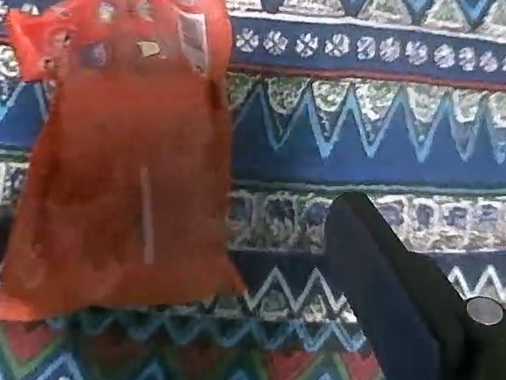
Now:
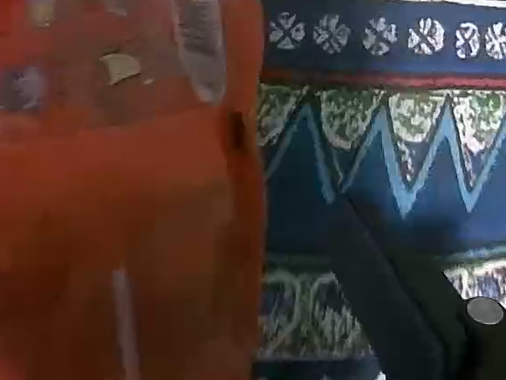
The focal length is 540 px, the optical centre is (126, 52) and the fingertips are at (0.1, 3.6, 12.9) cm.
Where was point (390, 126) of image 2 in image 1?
[313, 101]
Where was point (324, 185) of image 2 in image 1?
[270, 137]
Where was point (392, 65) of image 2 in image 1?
[313, 63]
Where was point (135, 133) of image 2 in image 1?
[156, 88]
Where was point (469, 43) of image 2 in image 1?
[367, 50]
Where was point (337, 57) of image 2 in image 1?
[278, 57]
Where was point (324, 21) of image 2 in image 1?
[270, 35]
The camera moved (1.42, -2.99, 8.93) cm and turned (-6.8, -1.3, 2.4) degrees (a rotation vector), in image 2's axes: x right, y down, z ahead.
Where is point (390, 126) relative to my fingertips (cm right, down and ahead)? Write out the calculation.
In image 1: (313, 101)
Lens distortion: large, but it has little effect on this depth
Without the rotation = (313, 101) rotated by (6.8, 1.3, -2.4) degrees = (327, 29)
Disparity in y = 29 - 126 = -97 px
Pixels from centre = 29 - 52 = -23 px
Depth = (focal length × move down - pixels from centre × move ahead) / disparity = (540 × (-2.99) - (-23) × 8.93) / (-97) = (-1614.6 - (-205.39)) / (-97) = -1409.21 / (-97) = 14.5 cm
Right of the camera ≈ 7.9 cm
Down from the camera ≈ 2.2 cm
Offset = (right, down, depth) - fingertips = (7.9, 2.2, 14.5) - (0.1, 3.6, 12.9) = (7.8, -1.4, 1.6) cm
Would closing now pinch that exact spot? no
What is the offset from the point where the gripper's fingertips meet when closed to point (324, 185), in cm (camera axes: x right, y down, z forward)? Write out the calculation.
In image 1: (270, 137)
Lens distortion: large, but it has little effect on this depth
Without the rotation = (270, 137) rotated by (6.8, 1.3, -2.4) degrees = (284, 66)
Disparity in y = 66 - 185 = -119 px
Pixels from centre = 66 - 52 = 14 px
Depth = (focal length × move down - pixels from centre × move ahead) / disparity = (540 × (-2.99) - 14 × 8.93) / (-119) = (-1614.6 - 125.02) / (-119) = -1739.62 / (-119) = 14.6 cm
Right of the camera ≈ 5.8 cm
Down from the camera ≈ 3.9 cm
Offset = (right, down, depth) - fingertips = (5.8, 3.9, 14.6) - (0.1, 3.6, 12.9) = (5.7, 0.3, 1.7) cm
Would closing now pinch that exact spot? no
